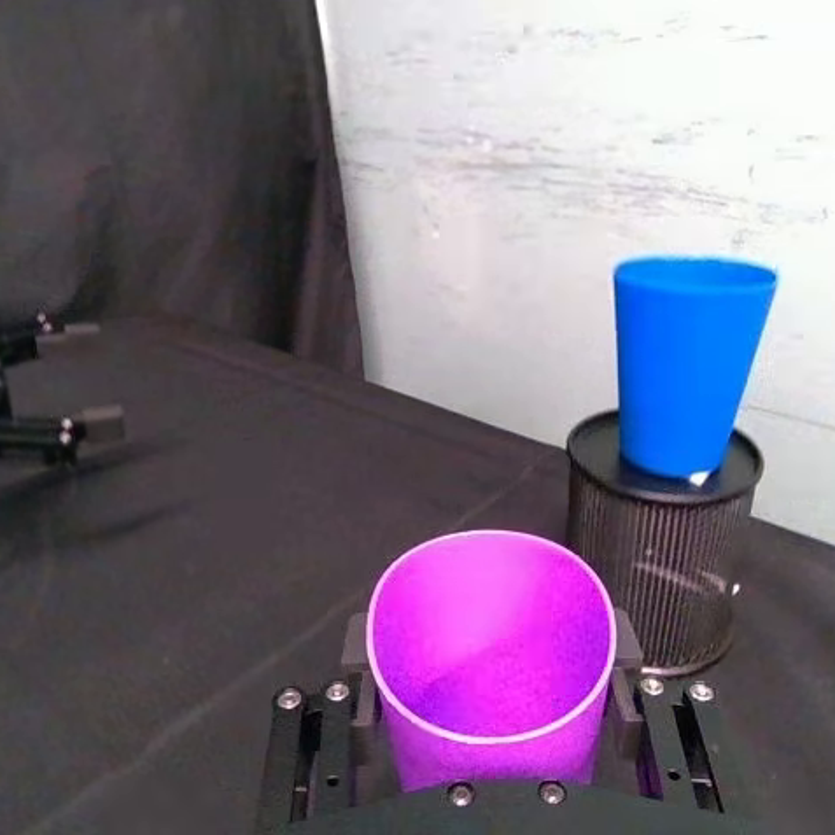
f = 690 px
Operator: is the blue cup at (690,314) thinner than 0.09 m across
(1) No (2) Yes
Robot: (2)
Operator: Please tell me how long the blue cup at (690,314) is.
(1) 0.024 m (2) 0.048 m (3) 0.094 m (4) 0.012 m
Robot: (3)
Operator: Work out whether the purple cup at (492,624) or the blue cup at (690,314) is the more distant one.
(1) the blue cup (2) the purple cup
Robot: (1)
